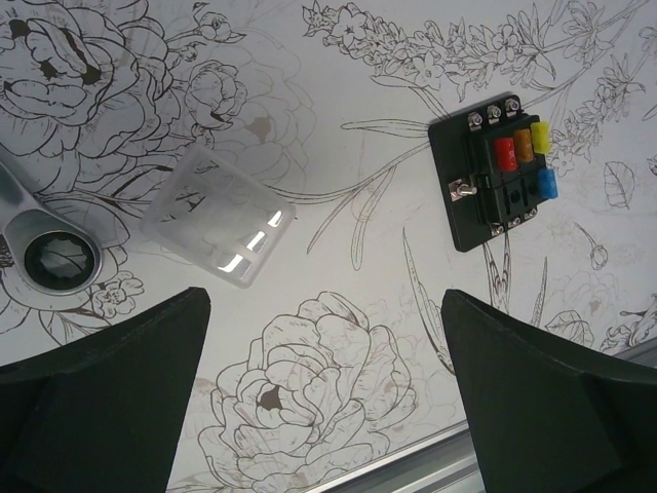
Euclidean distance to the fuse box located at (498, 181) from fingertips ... 6.2 in
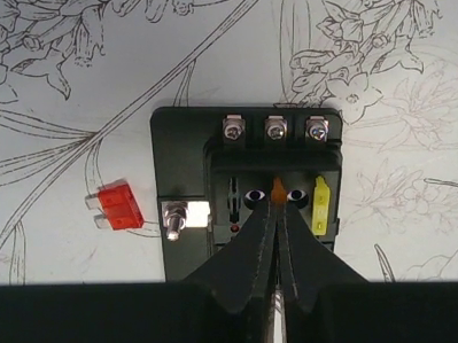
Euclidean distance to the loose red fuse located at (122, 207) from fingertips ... 2.5 in
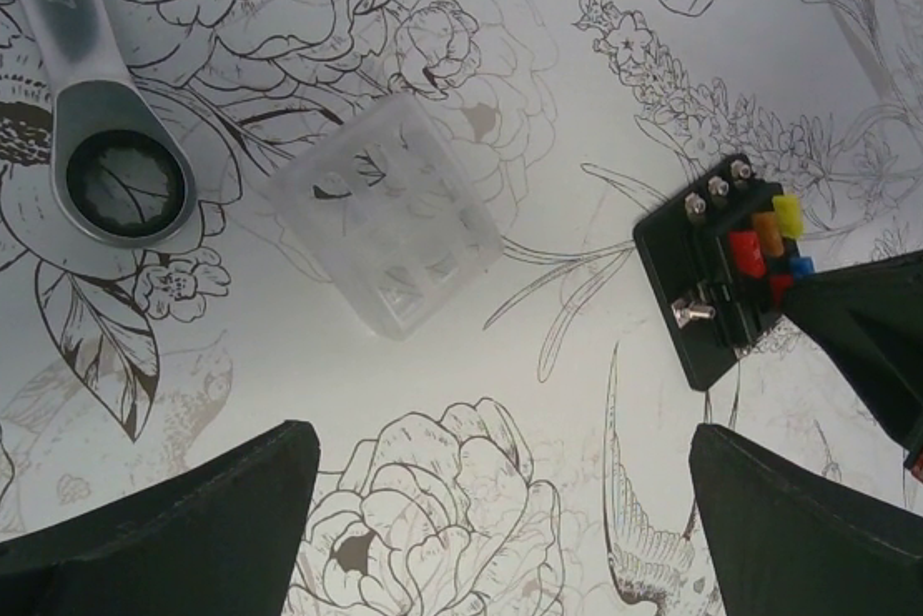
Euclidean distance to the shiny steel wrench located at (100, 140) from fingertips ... 4.7 in
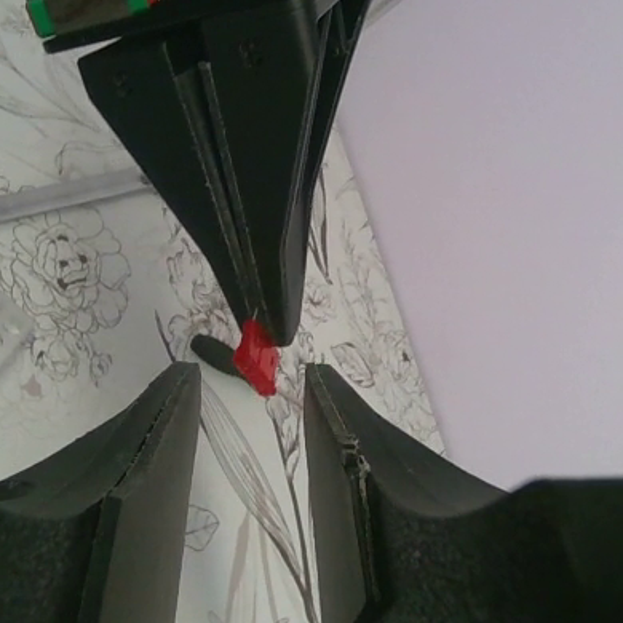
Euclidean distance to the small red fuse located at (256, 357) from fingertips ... 0.3 in
